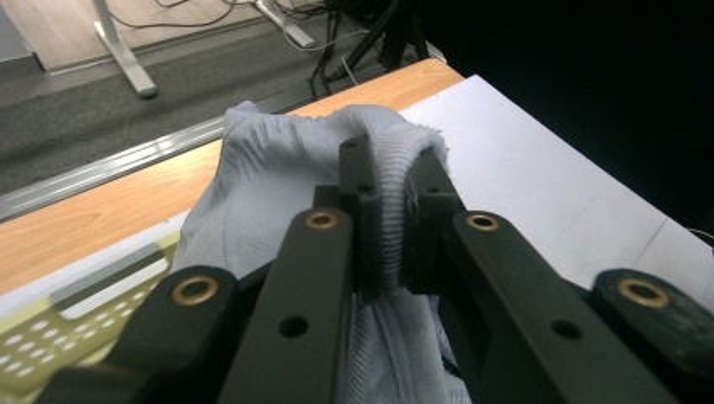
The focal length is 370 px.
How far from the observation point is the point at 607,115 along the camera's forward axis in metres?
1.305

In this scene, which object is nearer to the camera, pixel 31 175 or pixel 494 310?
pixel 494 310

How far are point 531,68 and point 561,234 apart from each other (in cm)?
119.0

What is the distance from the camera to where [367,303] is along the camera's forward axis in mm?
98

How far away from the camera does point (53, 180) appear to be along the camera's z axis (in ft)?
3.811

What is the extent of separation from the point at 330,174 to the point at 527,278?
7.9 cm

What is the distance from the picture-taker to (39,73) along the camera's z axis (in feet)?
4.657

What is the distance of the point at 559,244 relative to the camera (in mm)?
492

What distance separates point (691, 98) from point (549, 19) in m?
0.516

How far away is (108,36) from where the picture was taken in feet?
5.022

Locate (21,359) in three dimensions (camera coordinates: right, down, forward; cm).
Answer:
(-25.7, 12.0, 27.9)

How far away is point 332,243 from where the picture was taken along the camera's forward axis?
7.2cm

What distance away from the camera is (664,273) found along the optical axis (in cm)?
49.6

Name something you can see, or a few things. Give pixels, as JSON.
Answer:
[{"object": "cloth", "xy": [388, 209]}]

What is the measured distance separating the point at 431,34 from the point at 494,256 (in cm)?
192.9

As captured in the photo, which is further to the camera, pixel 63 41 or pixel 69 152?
pixel 63 41

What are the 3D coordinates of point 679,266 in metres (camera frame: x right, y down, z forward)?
(0.451, 0.090, 0.508)

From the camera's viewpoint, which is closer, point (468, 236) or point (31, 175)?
point (468, 236)
